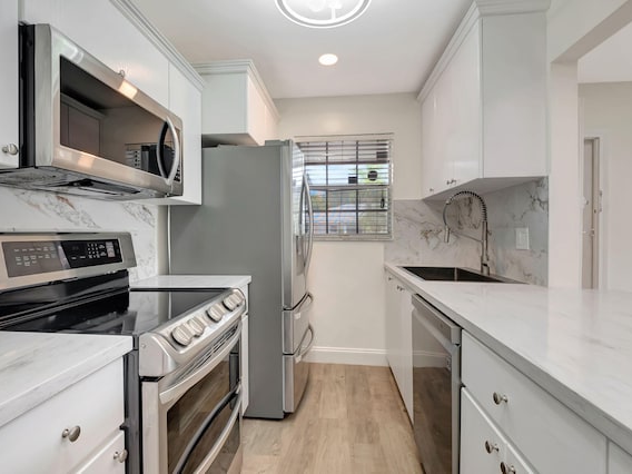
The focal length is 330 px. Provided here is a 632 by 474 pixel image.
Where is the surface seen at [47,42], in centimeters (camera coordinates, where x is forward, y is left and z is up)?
(87, 73, 53)

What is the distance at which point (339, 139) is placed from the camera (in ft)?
10.2

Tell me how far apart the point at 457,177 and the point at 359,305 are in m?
1.45

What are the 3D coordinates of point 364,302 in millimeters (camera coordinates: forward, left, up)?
(3037, -434, -594)

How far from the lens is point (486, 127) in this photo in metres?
1.79

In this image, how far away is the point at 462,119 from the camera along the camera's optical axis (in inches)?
79.9

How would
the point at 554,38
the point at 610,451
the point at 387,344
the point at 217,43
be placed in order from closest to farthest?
the point at 610,451, the point at 554,38, the point at 217,43, the point at 387,344

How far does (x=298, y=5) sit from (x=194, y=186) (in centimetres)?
112

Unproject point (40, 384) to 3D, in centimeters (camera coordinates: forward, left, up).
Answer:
(56, 49, -26)

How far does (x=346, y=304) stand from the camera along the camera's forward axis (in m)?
3.05

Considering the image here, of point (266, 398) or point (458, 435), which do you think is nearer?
point (458, 435)

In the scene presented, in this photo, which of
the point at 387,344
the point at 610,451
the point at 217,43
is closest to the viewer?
the point at 610,451

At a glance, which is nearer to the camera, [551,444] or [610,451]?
[610,451]

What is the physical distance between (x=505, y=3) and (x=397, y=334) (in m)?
2.00

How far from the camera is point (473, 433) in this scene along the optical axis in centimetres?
104

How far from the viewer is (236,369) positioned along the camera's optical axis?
1503 millimetres

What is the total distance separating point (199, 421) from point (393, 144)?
267 centimetres

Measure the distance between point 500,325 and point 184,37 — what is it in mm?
2355

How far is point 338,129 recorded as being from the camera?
3.08 meters

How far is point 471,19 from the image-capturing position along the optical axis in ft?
5.97

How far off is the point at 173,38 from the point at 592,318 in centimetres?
258

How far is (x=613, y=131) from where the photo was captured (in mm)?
2781

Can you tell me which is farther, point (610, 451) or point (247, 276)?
point (247, 276)
